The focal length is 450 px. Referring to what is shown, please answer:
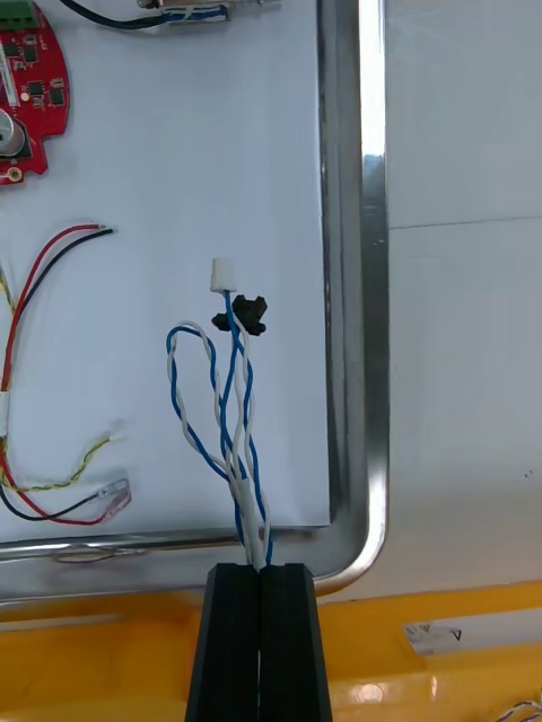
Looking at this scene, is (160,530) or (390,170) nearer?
(390,170)

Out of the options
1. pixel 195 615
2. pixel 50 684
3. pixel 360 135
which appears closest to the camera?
pixel 360 135

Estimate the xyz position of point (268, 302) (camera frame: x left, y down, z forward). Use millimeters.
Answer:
(-3, -28, 219)

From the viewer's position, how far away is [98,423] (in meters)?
0.23

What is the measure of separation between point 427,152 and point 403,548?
0.21 meters

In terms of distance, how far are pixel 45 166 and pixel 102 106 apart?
37mm

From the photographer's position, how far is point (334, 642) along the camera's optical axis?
0.731ft

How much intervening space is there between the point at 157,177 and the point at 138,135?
0.065ft

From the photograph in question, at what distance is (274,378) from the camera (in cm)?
22.7

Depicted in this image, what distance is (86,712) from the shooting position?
18.7 centimetres

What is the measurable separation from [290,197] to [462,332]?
111 millimetres

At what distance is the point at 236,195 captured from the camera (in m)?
0.21

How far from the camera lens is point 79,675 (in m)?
0.21

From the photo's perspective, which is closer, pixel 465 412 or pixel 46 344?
pixel 46 344

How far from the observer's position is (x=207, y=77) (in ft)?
0.65

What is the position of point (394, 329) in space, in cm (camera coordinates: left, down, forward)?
(-6.8, -1.6, 22.8)

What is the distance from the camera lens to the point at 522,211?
0.718ft

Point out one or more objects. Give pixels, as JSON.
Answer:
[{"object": "cable", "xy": [224, 404]}]
